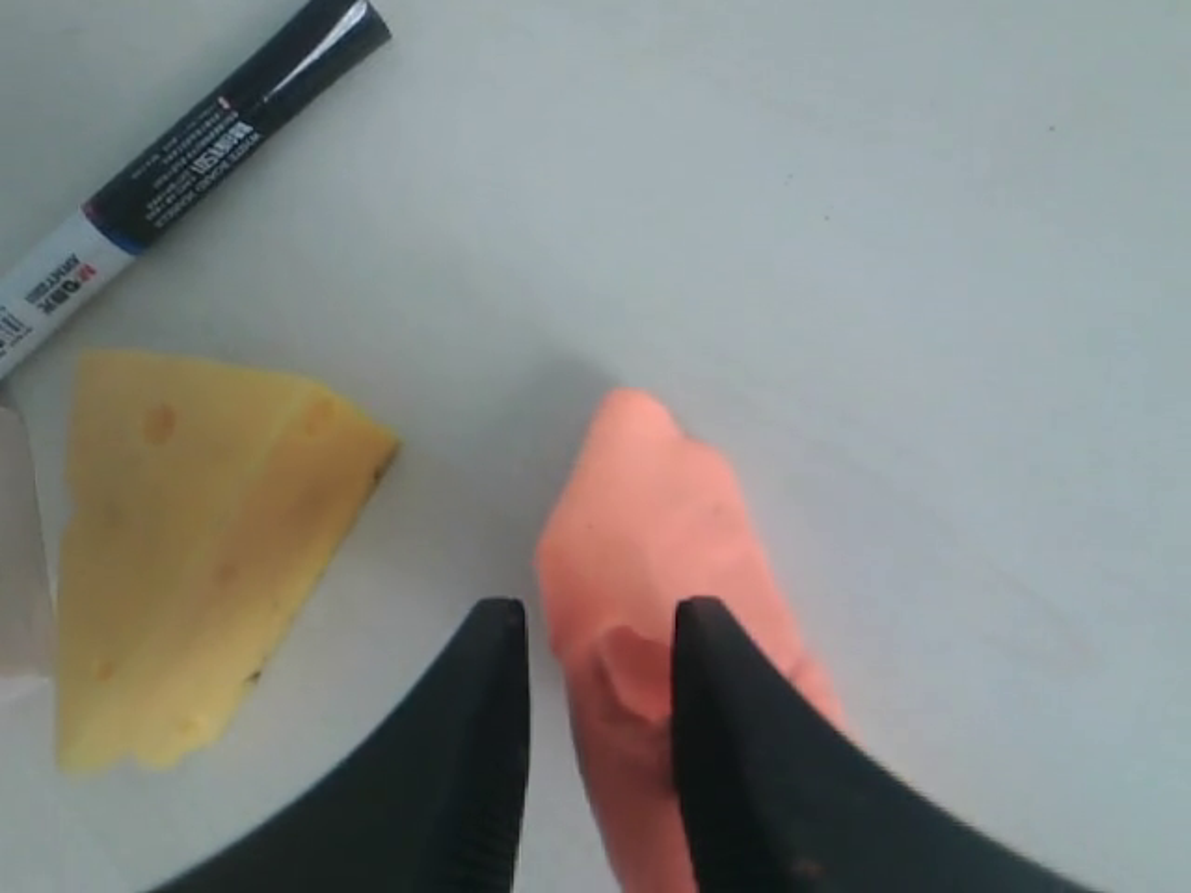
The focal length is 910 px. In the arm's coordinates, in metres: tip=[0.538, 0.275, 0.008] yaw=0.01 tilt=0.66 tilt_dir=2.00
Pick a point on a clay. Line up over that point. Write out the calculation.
Clay: at (655, 523)
Going straight down, the gripper lands at: (628, 664)
Gap right in the image ≈ 0.002 m
Gap up in the image ≈ 0.021 m
Image right, in the arm's axes = (cos(yaw), sin(yaw)) = (cos(0.01), sin(0.01)) = (1.000, 0.010)
Image up, in the arm's axes = (-sin(yaw), cos(yaw)) = (-0.010, 1.000)
Move = gap right * image right + gap up * image up = 0.002 * (1.000, 0.010) + 0.021 * (-0.010, 1.000) = (0.002, 0.021) m
New position = tip + move = (0.538, 0.275) + (0.002, 0.021) = (0.540, 0.296) m
Length of the move = sqrt(0.002^2 + 0.021^2) = 0.021 m
Lined up already (within 0.02 m)? 0.021 >= 0.02, so no
